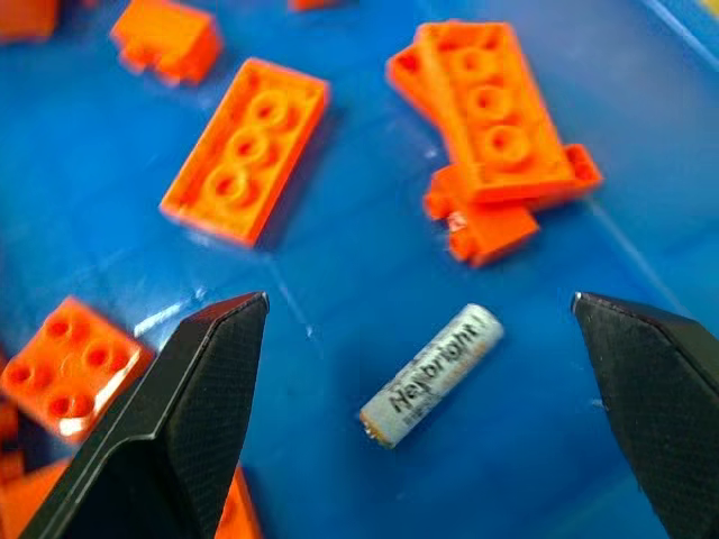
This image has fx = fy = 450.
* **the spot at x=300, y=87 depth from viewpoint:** 15.2 cm
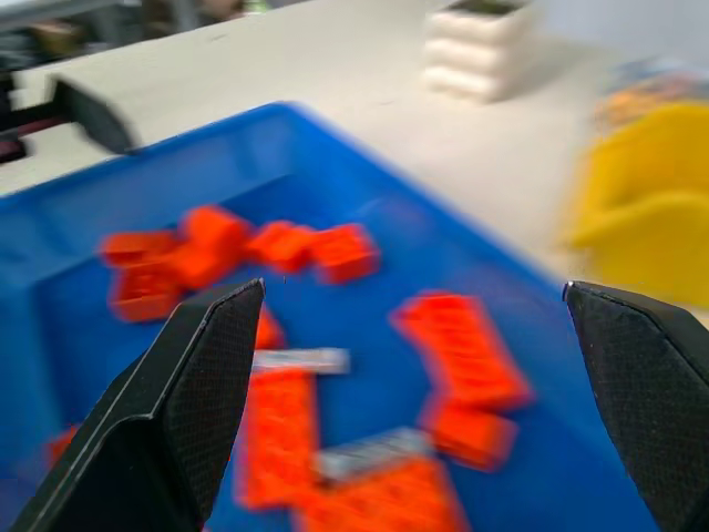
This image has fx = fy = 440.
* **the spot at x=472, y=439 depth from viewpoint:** 18.9 cm
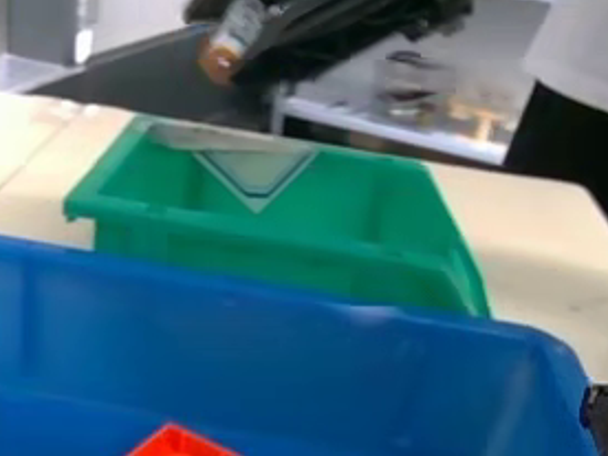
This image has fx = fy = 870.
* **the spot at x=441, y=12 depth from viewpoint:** 32.2 cm
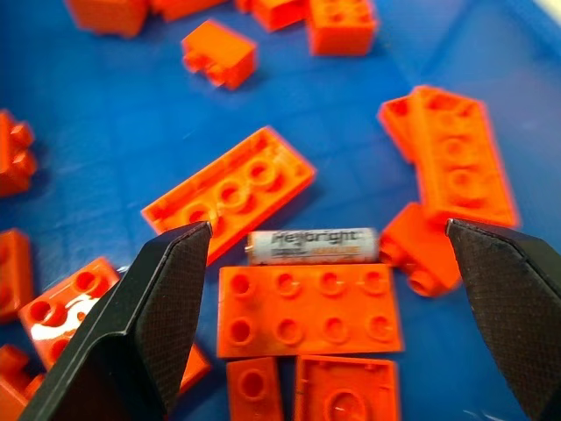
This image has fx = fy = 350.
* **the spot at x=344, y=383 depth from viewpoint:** 10.6 cm
